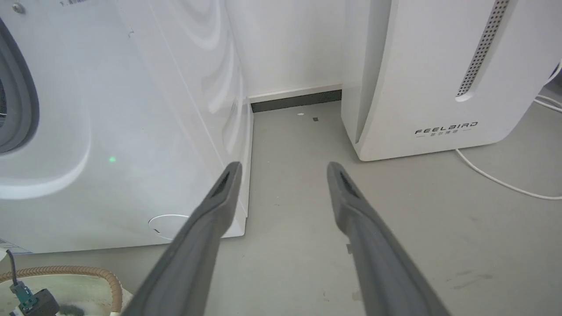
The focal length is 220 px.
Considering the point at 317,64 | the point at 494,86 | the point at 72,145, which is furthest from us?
the point at 317,64

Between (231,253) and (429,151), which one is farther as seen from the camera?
(429,151)

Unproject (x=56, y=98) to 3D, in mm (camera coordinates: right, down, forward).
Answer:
(-256, -66, 236)

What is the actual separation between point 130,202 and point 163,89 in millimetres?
231

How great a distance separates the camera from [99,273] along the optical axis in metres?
0.308

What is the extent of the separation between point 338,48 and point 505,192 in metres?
0.571

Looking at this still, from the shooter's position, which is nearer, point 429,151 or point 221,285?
point 221,285

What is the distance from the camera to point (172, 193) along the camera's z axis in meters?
0.336

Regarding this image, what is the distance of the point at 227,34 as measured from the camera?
0.559m

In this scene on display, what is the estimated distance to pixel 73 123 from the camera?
0.260 m

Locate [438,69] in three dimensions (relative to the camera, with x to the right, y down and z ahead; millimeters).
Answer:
(282, -155, 374)

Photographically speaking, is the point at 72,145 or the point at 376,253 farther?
the point at 72,145

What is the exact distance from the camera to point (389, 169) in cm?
55.2

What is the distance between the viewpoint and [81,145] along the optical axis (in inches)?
11.03

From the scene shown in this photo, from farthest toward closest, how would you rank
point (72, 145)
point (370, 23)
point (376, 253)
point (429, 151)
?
point (429, 151) → point (370, 23) → point (72, 145) → point (376, 253)

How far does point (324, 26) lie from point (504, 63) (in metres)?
0.439

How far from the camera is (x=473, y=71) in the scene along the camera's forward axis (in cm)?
37.8

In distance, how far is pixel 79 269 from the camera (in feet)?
1.043

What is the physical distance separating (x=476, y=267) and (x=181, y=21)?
0.619m

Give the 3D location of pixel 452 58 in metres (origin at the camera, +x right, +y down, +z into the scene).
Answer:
(0.297, -0.169, 0.359)

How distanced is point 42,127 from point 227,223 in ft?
1.113

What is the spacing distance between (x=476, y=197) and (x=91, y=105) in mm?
690

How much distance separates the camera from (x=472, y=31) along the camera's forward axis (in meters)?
0.327
